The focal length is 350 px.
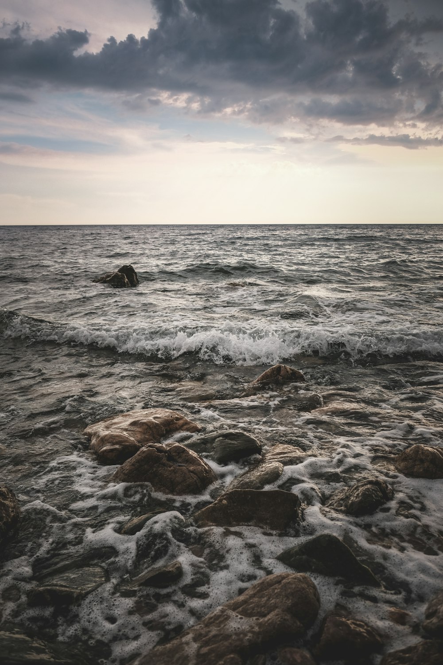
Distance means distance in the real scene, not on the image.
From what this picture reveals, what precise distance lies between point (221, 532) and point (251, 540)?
0.77ft

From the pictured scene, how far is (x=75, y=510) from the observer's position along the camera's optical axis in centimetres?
292

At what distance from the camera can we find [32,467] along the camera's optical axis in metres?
3.49

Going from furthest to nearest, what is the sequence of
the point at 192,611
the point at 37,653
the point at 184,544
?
the point at 184,544 → the point at 192,611 → the point at 37,653

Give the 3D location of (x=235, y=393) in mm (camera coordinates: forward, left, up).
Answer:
(5309, -206, -927)

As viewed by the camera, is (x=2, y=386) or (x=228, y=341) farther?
(x=228, y=341)

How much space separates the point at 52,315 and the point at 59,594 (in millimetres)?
8560

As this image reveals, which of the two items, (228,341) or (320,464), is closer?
(320,464)

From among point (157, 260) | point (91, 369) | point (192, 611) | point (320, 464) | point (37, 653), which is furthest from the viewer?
point (157, 260)

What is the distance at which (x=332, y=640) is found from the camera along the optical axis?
5.68 ft

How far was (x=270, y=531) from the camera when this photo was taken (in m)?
2.61

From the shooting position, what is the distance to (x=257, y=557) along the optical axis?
2.39 m

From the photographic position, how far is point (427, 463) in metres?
3.18

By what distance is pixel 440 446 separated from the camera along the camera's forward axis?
3637 millimetres

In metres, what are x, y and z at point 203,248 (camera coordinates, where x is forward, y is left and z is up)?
(27.67, 1.42, 6.62)

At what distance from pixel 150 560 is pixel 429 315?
882 centimetres

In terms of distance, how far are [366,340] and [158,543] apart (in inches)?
233

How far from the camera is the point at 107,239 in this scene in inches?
1642

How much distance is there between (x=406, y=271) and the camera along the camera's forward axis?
15719 millimetres

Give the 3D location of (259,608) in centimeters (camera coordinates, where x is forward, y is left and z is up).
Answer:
(192, -21, -151)

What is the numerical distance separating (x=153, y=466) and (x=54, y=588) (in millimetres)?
1228

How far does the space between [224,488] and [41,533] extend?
4.86 feet

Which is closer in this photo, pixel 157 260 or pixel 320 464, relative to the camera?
pixel 320 464
